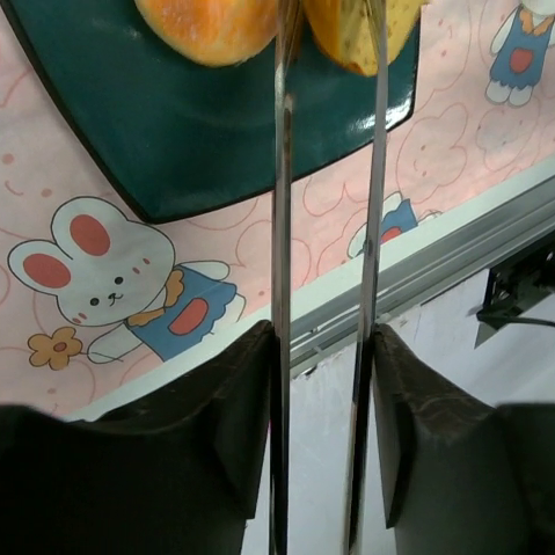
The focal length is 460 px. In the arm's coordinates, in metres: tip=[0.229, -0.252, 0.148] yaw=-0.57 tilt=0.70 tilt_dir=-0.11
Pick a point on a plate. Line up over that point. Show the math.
Plate: pixel (177, 131)
Where the gripper would land: (195, 213)
Offset right in the image ≈ -0.001 m
Offset up in the image ≈ 0.040 m
Image right, in the arm's axes = (cos(yaw), sin(yaw)) = (cos(-0.57), sin(-0.57)) = (0.842, -0.540)
Image up, in the arm's axes = (-sin(yaw), cos(yaw)) = (0.540, 0.842)
Move = offset right × image right + offset up × image up = -0.001 × (0.842, -0.540) + 0.040 × (0.540, 0.842) = (0.021, 0.034) m
Target = tip + move = (0.229, -0.252) + (0.021, 0.034) = (0.250, -0.218) m
Length of the move = √(0.021² + 0.034²) = 0.040 m
Lined up before moving (within 0.02 m)? 0.040 ≥ 0.02, so no
